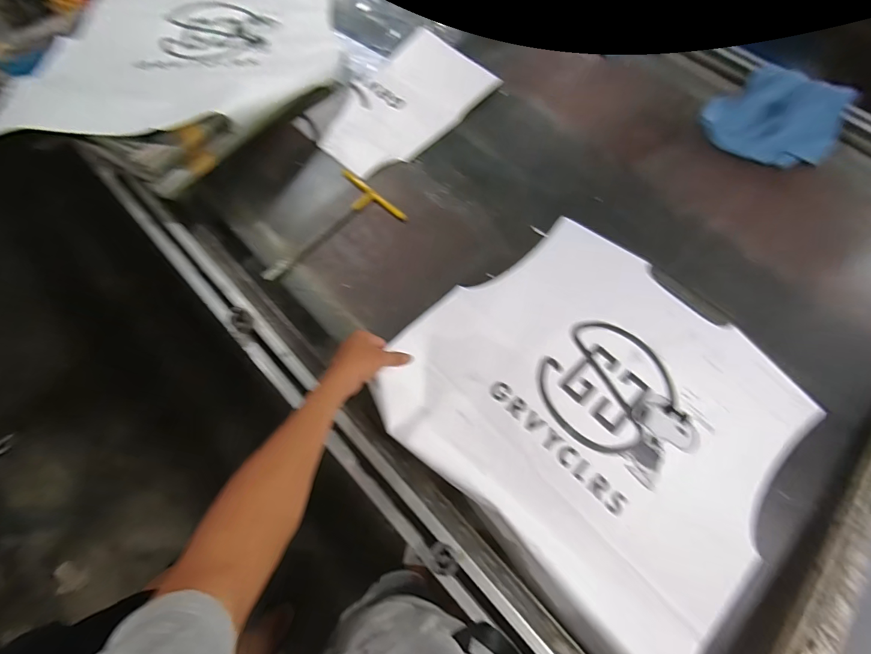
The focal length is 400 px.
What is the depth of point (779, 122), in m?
0.862
